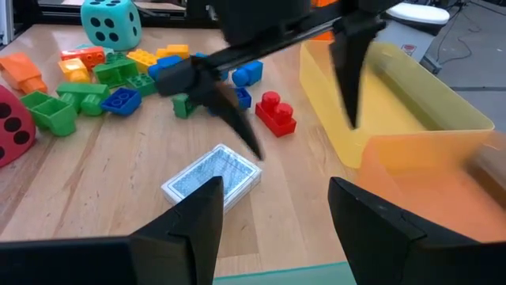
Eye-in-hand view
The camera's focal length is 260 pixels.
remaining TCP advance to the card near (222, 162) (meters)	0.179
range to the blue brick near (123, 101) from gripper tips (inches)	12.6
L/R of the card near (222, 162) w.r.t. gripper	left
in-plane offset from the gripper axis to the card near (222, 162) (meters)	left: 0.048, then down: 0.071
